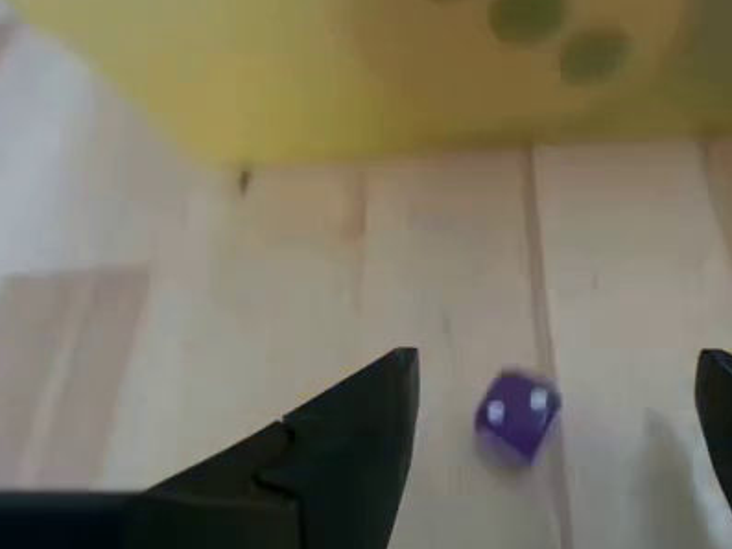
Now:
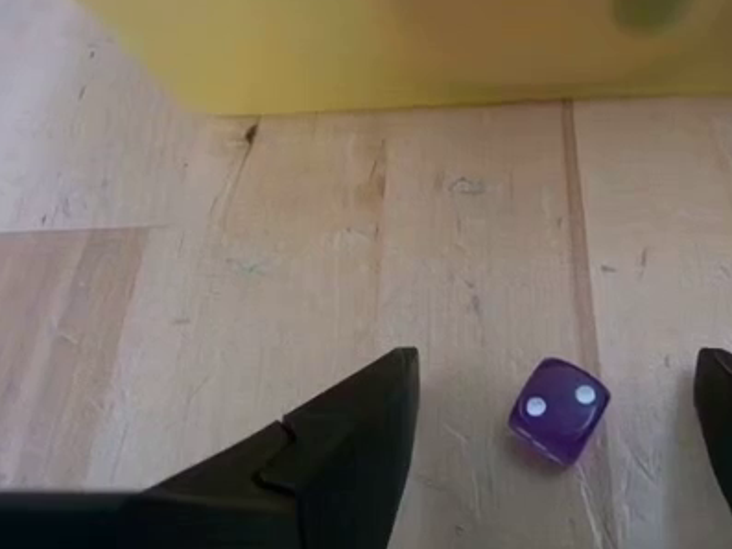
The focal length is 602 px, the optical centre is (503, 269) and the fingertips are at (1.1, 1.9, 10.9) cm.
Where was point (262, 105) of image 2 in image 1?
[256, 152]
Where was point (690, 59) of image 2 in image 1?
[631, 107]
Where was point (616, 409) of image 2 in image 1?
[572, 411]
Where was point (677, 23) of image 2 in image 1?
[615, 74]
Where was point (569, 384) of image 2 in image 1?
[525, 389]
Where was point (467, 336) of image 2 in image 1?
[438, 350]
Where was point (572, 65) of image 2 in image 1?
[528, 114]
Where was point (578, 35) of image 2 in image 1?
[530, 89]
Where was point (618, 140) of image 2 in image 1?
[573, 179]
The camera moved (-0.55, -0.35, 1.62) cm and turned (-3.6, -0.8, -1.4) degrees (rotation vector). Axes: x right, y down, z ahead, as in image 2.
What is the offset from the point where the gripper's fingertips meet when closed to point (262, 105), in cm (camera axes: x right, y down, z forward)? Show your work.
Match in image 1: (256, 152)
Lens distortion: small
Without the rotation = (256, 152) rotated by (3.6, 0.8, 1.4) degrees = (266, 107)
Parallax in x = 266 − 262 = 4 px, too small to triangulate
Estimated depth ≈ 14.2 cm
Right of the camera = (x − centre x) × depth ÷ focal length = (262 − 503) × 14.2 ÷ 602 = -5.7 cm
Down from the camera = (y − centre y) × depth ÷ focal length = (105 − 269) × 14.2 ÷ 602 = -3.9 cm
From the fingertips = (right, down, depth) − fingertips = (-5.7, -3.9, 14.2) − (1.1, 1.9, 10.9) = (-6.8, -5.8, 3.3) cm
Between the fingers? no
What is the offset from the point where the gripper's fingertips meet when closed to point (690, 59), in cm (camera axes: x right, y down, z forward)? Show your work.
Match in image 1: (631, 107)
Lens distortion: small
Without the rotation = (631, 107) rotated by (3.6, 0.8, 1.4) degrees = (647, 68)
Parallax in x = 647 − 690 = -43 px
Pixels from centre = 647 − 503 = 144 px
Depth = (focal length × move right − pixels from centre × move ahead) ÷ parallax = (602 × (-0.55) − 144 × 1.62) ÷ (-43) = (-331.1 − 233.28) ÷ (-43) = -564.38 ÷ (-43) = 13.1 cm
Right of the camera = (x − centre x) × depth ÷ focal length = (690 − 503) × 13.1 ÷ 602 = 4.1 cm
Down from the camera = (y − centre y) × depth ÷ focal length = (59 − 269) × 13.1 ÷ 602 = -4.6 cm
From the fingertips = (right, down, depth) − fingertips = (4.1, -4.6, 13.1) − (1.1, 1.9, 10.9) = (3.0, -6.5, 2.2) cm
Between the fingers? no
